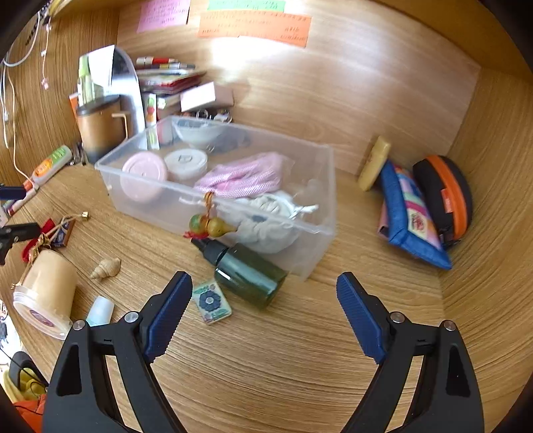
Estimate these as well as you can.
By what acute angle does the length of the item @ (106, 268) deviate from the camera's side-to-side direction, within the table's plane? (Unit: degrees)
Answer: 53
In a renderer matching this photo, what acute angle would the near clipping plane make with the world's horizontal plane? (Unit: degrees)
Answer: 45
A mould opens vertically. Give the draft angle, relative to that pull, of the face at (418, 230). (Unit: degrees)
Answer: 65
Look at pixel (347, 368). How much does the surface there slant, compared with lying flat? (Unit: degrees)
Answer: 0
